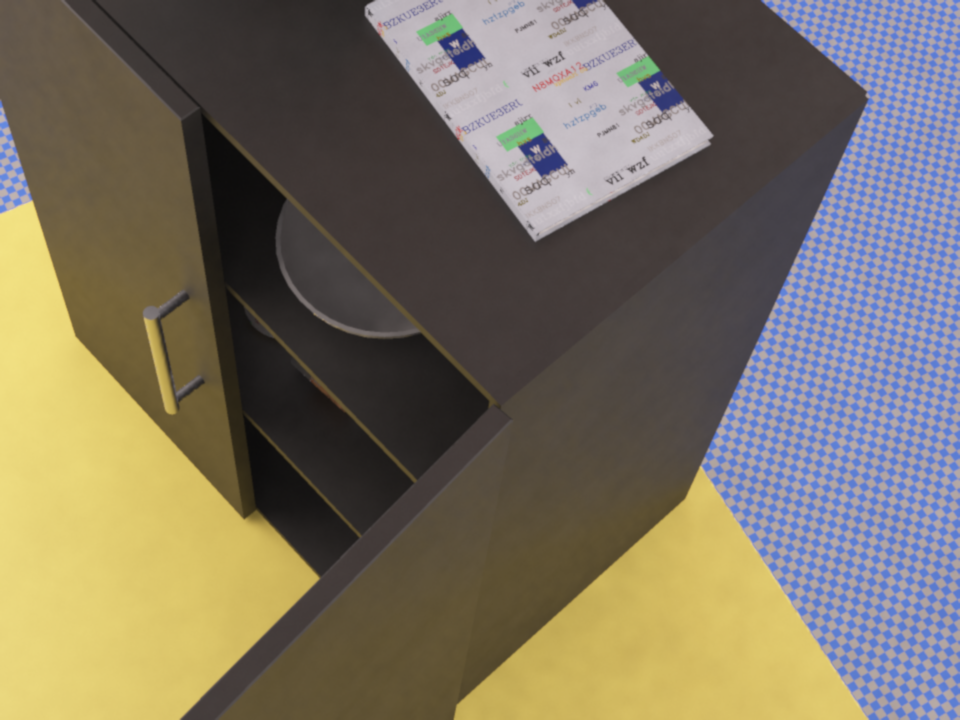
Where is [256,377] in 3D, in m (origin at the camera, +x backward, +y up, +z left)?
(-1.426, -0.014, 0.178)

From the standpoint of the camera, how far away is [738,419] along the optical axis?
243.6 centimetres

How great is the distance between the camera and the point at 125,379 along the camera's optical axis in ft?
5.309

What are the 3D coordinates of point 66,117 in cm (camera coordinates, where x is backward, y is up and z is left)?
(-120.8, 16.3, 27.9)

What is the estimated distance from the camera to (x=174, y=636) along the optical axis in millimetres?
1558

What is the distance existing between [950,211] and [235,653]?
145.4cm

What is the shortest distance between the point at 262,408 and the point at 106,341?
0.232m

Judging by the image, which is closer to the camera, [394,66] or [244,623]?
[394,66]

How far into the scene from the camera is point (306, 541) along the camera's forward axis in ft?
5.232

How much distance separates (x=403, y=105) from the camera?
3.396ft

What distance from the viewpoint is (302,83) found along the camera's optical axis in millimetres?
1037

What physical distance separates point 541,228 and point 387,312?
0.792 ft

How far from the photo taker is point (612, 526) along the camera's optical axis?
4.824 feet

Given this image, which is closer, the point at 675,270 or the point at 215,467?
the point at 675,270

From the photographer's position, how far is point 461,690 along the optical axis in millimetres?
1512

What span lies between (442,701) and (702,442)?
305 mm

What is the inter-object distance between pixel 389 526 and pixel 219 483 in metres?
0.689

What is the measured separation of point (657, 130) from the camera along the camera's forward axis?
1028 mm

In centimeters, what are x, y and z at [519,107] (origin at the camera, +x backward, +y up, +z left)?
(-102.8, 14.5, -2.3)

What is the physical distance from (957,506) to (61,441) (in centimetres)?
128.4
